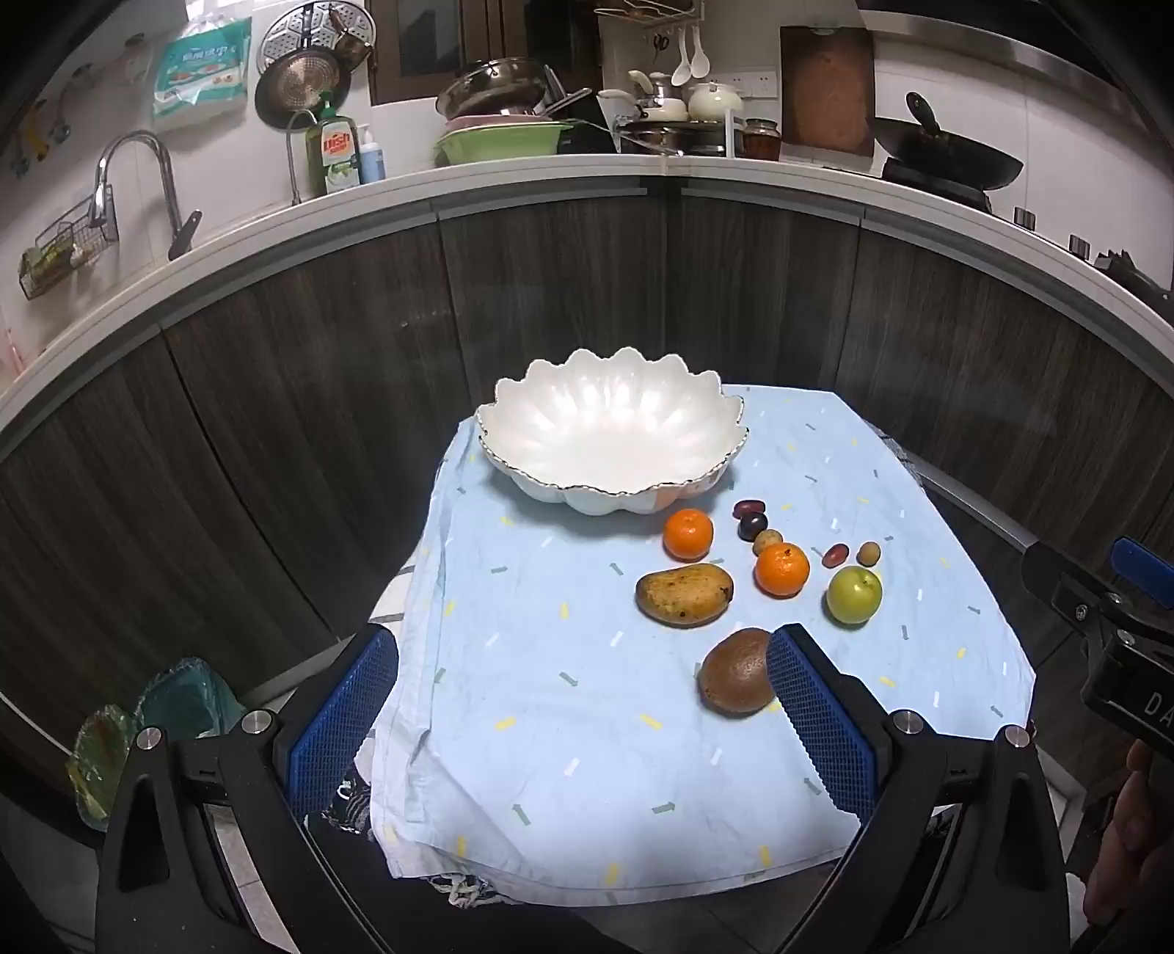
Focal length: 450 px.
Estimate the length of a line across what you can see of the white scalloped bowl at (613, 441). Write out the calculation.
Physical size ≈ 27.3 cm
Opposite edges: (478, 435), (745, 427)
Size in pixels = √((745 - 478)² + (435 - 427)²) = 267 px
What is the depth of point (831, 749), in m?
0.069
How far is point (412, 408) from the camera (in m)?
0.635
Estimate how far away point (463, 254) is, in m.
0.556
